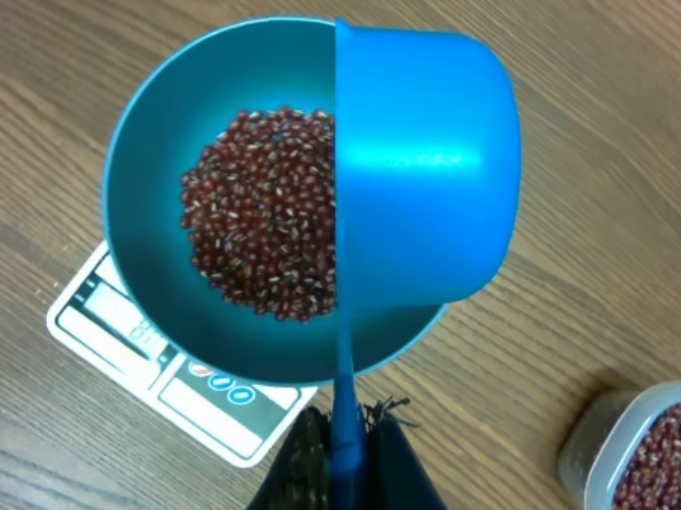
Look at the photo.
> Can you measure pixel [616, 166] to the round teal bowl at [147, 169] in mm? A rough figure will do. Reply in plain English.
The direct distance between pixel [616, 166] and the round teal bowl at [147, 169] works out to 319 millimetres.
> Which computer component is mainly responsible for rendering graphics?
The GPU (graphics processing unit)
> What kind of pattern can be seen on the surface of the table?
The table has a brown wood-grain pattern of streaky lines.
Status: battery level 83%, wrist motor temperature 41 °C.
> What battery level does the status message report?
The status message reports a battery level of 83%.
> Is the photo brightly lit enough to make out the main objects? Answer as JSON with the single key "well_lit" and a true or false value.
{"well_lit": true}
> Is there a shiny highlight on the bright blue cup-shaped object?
Yes, a bright band of reflected light shows on its side.
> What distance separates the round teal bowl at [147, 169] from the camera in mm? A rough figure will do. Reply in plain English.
The distance between the camera and the round teal bowl at [147, 169] comes out to 238 millimetres.
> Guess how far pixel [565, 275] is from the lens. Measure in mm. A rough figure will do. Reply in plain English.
From the viewpoint of this photo, pixel [565, 275] is 344 millimetres away.
